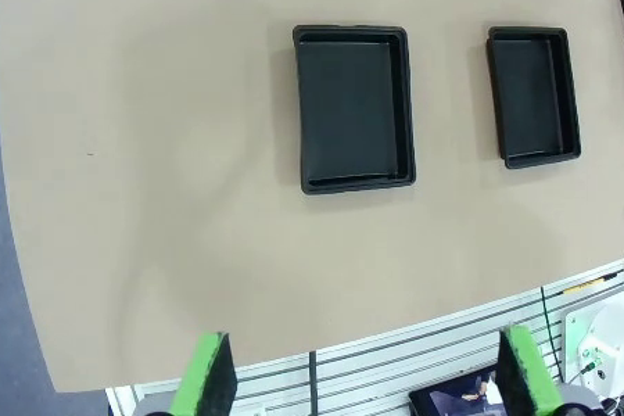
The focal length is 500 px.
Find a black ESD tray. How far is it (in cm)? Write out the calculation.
Location: (354, 75)
Edge pixels: (301, 110), (409, 104)
Apparent size = sqrt((409 - 301)^2 + (110 - 104)^2) = 108 px
Real size ≈ 12.9 cm
Depth = focal length * real size / apparent size = 500 * 12.9 / 108 = 59.7 cm
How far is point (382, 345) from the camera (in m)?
0.77
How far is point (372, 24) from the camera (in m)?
0.59
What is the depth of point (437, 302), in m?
0.65
